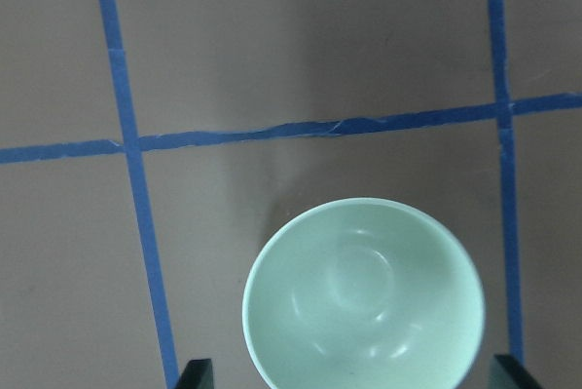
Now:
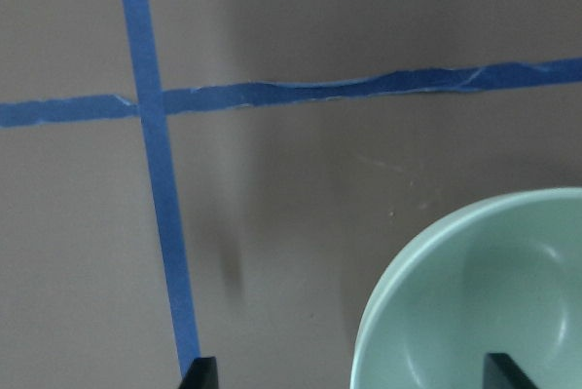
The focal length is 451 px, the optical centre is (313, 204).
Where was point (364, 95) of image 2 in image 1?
[266, 138]
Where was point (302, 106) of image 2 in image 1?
[227, 146]
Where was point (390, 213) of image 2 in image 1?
[287, 213]
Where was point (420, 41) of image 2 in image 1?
[301, 104]
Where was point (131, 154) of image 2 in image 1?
[120, 176]
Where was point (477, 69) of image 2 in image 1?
[338, 122]
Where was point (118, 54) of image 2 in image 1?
[111, 114]
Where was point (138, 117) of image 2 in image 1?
[124, 153]
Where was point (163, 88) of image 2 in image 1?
[139, 135]
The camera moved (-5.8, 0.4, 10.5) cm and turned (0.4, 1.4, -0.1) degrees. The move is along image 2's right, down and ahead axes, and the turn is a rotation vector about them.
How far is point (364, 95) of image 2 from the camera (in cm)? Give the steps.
In image 1: (266, 138)
Lens distortion: small
Corrected for the turn = (266, 138) rotated by (-0.4, -1.4, 0.1) degrees = (255, 141)
Shift in x = 255 - 364 = -109 px
Pixels from centre = 255 - 313 = -58 px
Depth = (focal length * move right - pixels from centre * move ahead) / shift = (451 * (-5.8) - (-58) * 10.5) / (-109) = (-2615.8 - (-609)) / (-109) = -2006.8 / (-109) = 18.4 cm
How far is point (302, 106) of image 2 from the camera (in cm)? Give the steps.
In image 1: (227, 146)
Lens distortion: small
Corrected for the turn = (227, 146) rotated by (-0.4, -1.4, 0.1) degrees = (216, 149)
Shift in x = 216 - 302 = -86 px
Pixels from centre = 216 - 313 = -97 px
Depth = (focal length * move right - pixels from centre * move ahead) / shift = (451 * (-5.8) - (-97) * 10.5) / (-86) = (-2615.8 - (-1018.5)) / (-86) = -1597.3 / (-86) = 18.6 cm
